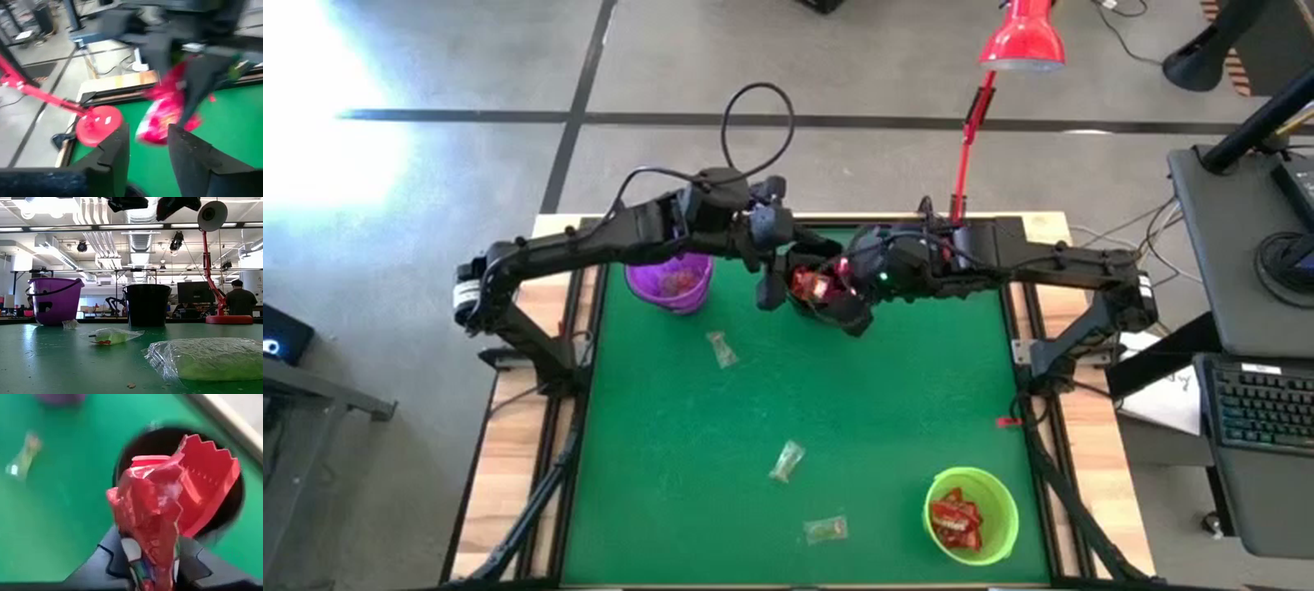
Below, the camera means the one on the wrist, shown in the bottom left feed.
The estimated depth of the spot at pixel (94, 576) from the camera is 6.1 centimeters.
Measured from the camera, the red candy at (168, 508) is 7.7 centimeters away.
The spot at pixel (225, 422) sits 45.8 centimeters from the camera.
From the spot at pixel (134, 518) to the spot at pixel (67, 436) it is 39.4 centimeters.
